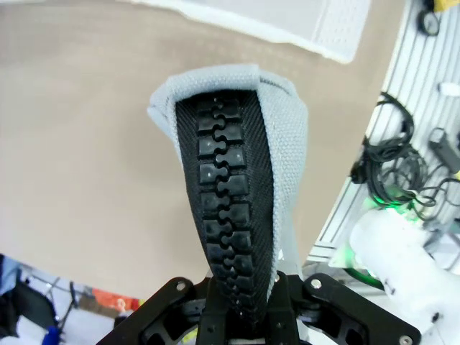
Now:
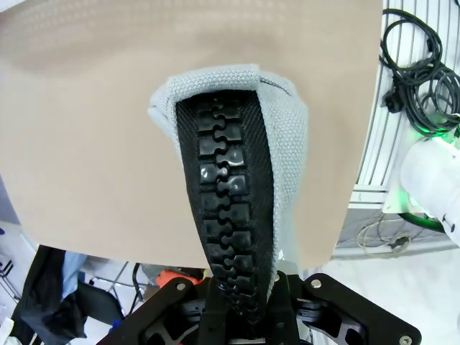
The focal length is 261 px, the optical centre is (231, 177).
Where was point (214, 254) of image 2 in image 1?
on the gripper
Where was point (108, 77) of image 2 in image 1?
[107, 115]
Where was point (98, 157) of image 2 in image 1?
[78, 187]
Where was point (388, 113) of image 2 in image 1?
[350, 182]
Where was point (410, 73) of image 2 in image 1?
[379, 151]
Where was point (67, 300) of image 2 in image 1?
[3, 297]
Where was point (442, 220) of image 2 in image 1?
[384, 282]
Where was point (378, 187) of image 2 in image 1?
[328, 243]
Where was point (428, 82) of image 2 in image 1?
[394, 159]
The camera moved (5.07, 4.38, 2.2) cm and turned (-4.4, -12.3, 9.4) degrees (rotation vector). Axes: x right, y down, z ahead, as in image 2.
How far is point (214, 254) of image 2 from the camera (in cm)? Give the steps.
Match in image 1: it moves with the camera, so can't triangulate
Estimated depth ≈ 7.3 cm
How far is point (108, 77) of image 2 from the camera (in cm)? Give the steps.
Match in image 1: (107, 115)
Lens distortion: too large to triangulate
Estimated depth ≈ 27.2 cm
